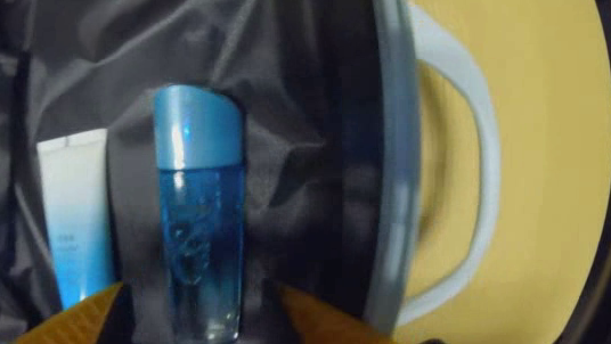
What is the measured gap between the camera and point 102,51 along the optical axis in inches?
6.60

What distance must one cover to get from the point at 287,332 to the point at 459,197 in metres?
0.144

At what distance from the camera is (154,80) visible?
0.553 ft

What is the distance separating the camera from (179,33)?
16.7 centimetres

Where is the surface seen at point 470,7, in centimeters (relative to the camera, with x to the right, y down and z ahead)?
(11.6, -11.1, 19.6)

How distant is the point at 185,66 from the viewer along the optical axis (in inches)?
6.61

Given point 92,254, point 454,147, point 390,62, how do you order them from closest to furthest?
point 390,62 < point 92,254 < point 454,147

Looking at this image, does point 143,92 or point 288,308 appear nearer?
point 288,308

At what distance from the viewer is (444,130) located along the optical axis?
8.03 inches

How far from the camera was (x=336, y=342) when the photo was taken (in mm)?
106

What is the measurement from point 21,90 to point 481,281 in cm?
33.6

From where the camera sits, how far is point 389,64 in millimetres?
126

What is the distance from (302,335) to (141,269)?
10.9cm

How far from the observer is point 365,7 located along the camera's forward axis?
0.130 m

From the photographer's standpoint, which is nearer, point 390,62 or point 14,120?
point 390,62

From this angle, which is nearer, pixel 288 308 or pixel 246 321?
pixel 288 308

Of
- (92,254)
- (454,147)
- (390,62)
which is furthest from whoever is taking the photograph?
(454,147)

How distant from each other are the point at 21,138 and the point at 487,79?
294 mm

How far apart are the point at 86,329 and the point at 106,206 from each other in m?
0.092

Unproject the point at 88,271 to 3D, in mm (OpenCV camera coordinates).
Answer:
(-109, 65, 161)

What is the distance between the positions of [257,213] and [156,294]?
0.250 ft

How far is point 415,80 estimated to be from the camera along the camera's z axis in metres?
0.124

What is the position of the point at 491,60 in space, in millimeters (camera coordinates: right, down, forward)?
(125, -72, 200)
